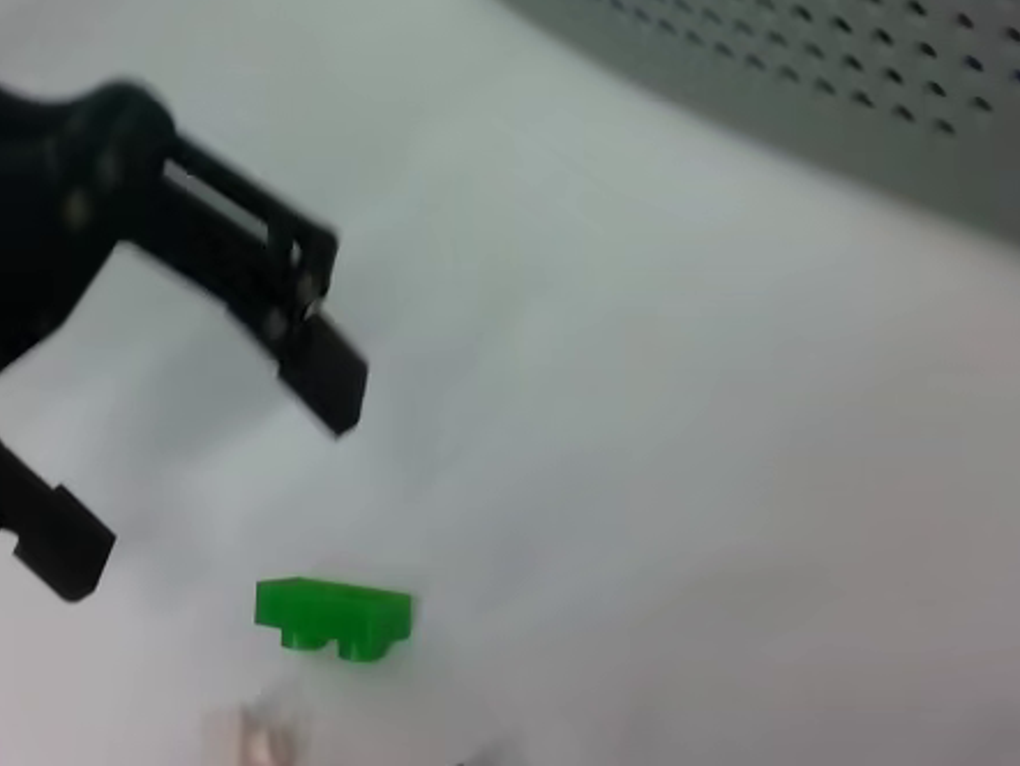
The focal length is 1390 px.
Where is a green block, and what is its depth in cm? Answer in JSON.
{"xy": [317, 614], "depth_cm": 30.1}
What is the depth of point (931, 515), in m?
0.267
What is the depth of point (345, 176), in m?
0.435
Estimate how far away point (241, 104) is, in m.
0.495
